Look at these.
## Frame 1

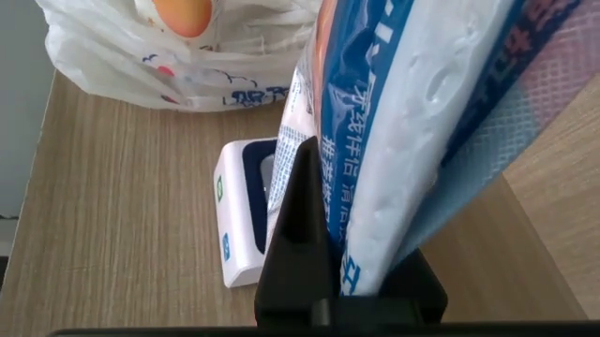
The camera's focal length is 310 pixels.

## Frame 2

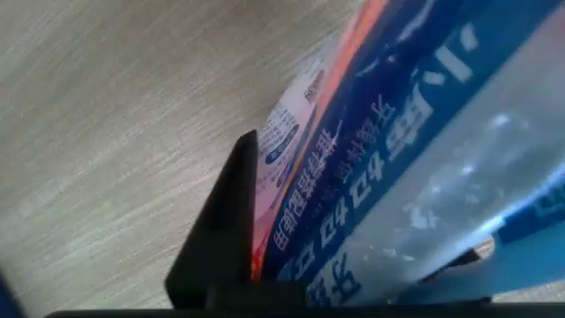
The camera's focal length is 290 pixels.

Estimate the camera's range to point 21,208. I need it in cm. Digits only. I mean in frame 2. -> 26.3
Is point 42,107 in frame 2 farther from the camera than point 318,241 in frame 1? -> yes
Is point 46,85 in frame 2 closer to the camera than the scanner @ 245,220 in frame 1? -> no
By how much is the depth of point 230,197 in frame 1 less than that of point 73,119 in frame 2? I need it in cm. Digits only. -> 4.1
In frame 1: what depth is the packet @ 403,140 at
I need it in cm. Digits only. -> 5.0
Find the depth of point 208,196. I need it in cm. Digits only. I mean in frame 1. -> 25.1
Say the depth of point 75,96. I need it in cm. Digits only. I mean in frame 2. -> 24.1
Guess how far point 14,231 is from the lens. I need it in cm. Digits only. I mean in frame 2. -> 26.7
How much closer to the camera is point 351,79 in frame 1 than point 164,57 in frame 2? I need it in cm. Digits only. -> 15.6
